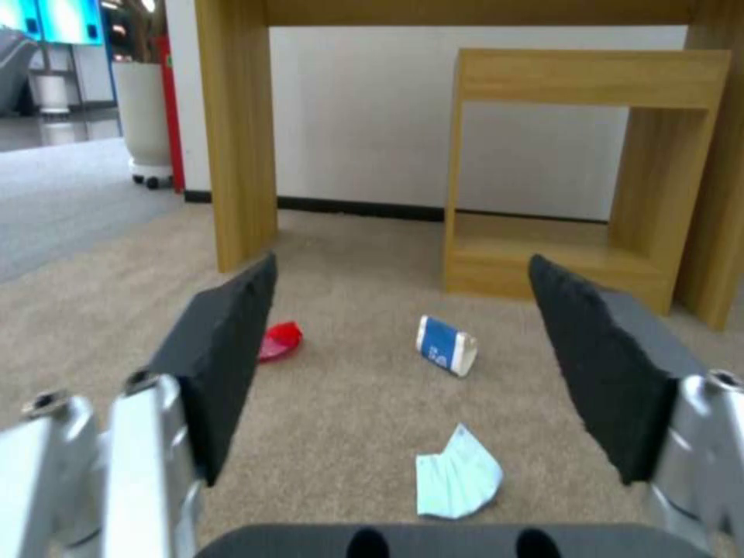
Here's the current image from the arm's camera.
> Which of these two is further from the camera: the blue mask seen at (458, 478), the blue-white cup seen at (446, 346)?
Farther: the blue-white cup
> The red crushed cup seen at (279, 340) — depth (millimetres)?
That's 784 millimetres.
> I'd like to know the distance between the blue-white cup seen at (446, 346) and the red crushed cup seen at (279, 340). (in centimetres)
The distance is about 34.7 centimetres.
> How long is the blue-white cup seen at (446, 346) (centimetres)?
Best guess, 12.6 centimetres.
